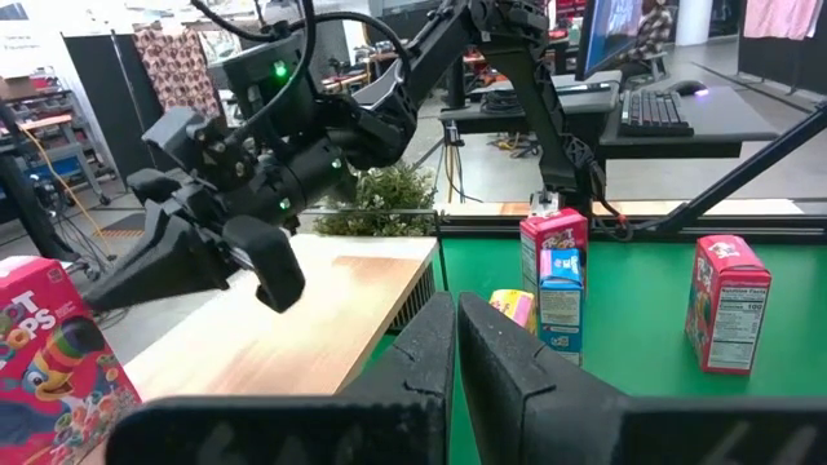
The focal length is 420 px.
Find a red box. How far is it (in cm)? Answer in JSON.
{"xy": [730, 275], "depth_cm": 37.8}
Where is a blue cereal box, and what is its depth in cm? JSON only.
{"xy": [561, 277], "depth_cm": 40.6}
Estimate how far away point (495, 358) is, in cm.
7.0
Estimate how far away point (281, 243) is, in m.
0.256
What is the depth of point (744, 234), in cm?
63.1
